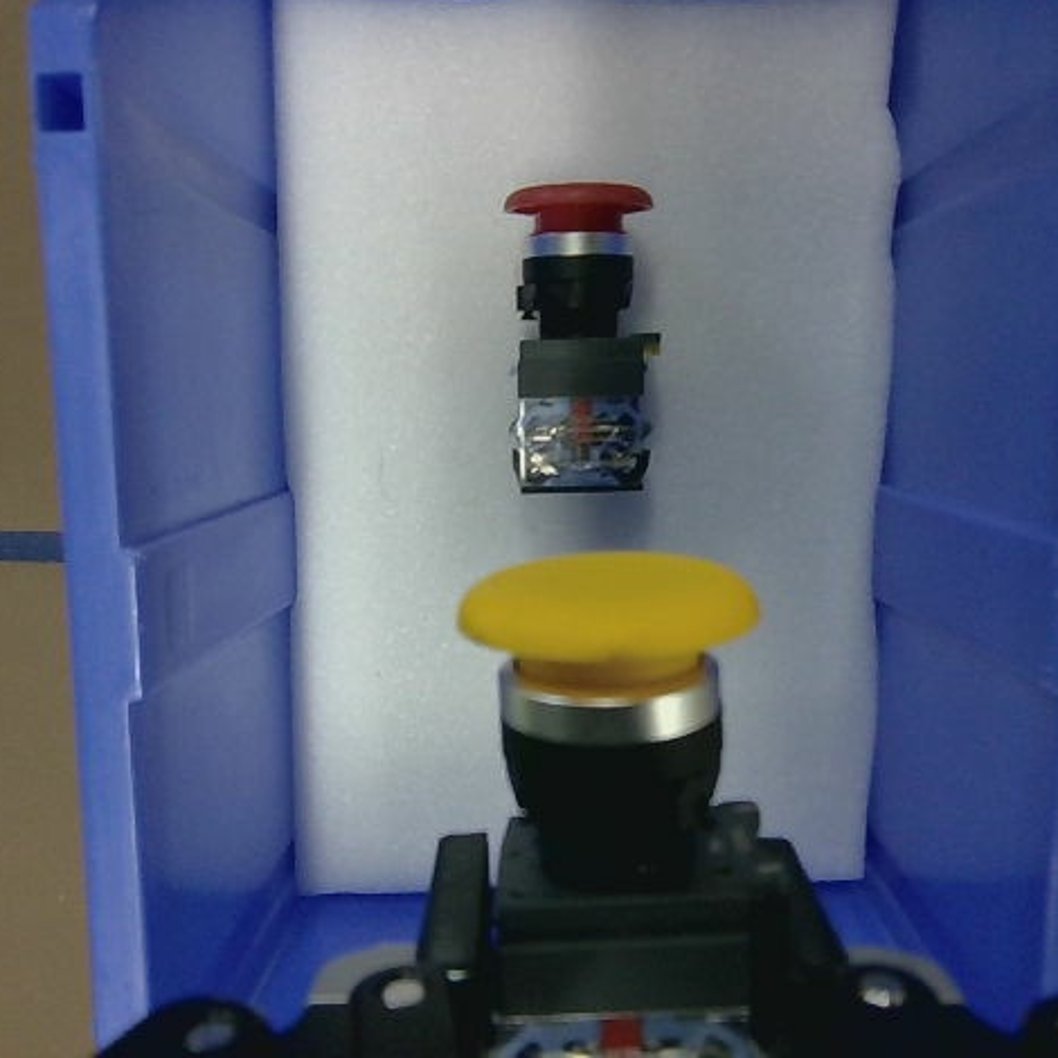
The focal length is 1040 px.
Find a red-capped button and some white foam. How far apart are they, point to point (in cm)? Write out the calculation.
Red-capped button: at (570, 208), depth: about 26.1 cm
White foam: at (424, 106), depth: about 28.9 cm
Gap across the image: about 5.4 cm
Depth gap = 28.9 - 26.1 = 2.8 cm
Distance = sqrt(gap across the image^2 + depth gap^2) = sqrt(5.4^2 + 2.8^2) = 6.1 cm
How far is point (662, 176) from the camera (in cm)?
29.0
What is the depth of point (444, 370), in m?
0.297
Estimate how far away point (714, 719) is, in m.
0.133
